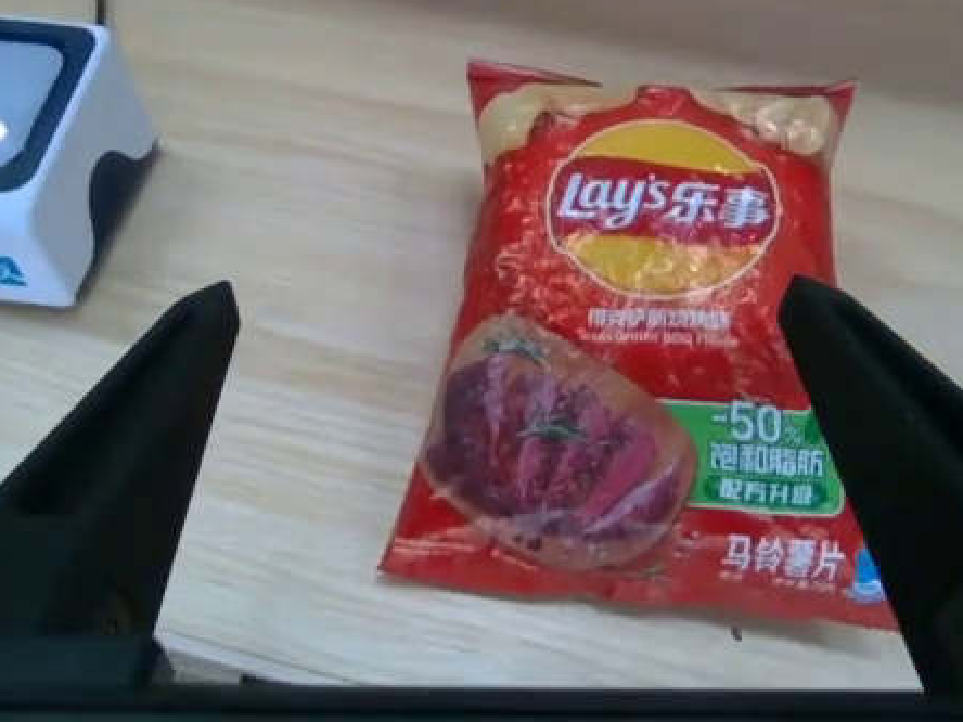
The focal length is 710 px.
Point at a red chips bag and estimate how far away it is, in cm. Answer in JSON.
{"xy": [625, 482], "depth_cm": 24.2}
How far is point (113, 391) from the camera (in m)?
0.090
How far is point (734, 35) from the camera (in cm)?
44.7
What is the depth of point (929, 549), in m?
0.083
